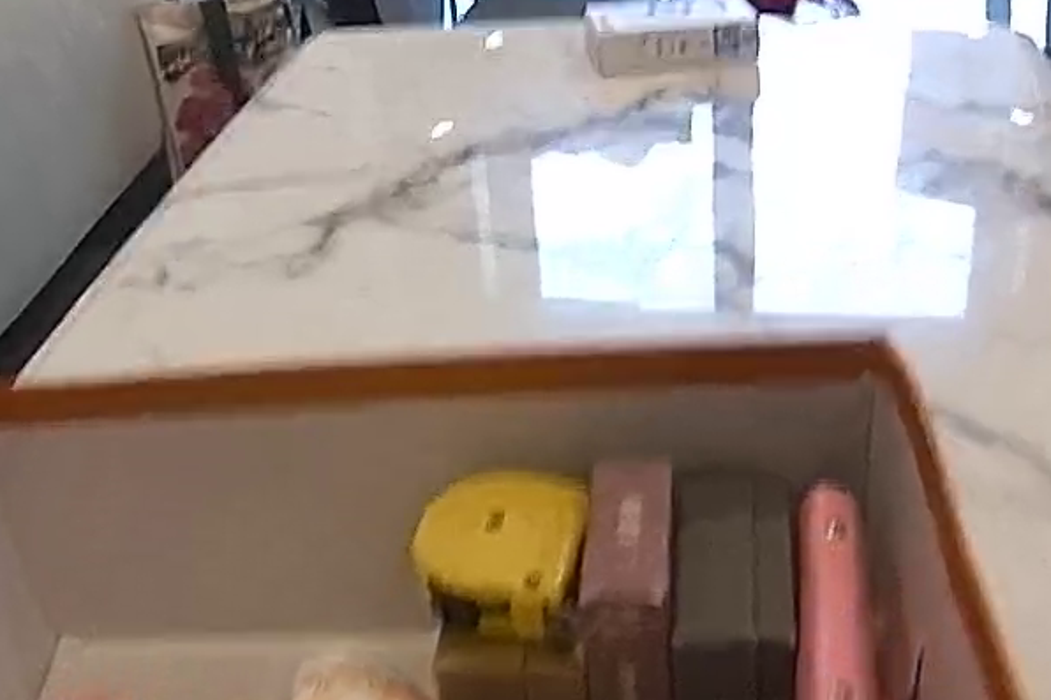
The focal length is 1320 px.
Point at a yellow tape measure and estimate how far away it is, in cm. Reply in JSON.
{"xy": [503, 543], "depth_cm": 37.1}
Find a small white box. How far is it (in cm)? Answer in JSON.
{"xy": [670, 34], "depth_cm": 89.3}
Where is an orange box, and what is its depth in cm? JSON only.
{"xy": [919, 476], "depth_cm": 34.5}
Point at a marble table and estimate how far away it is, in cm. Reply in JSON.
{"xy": [679, 193], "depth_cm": 73.6}
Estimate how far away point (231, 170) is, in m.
0.84
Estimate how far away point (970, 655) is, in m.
0.29
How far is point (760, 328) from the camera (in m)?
0.61
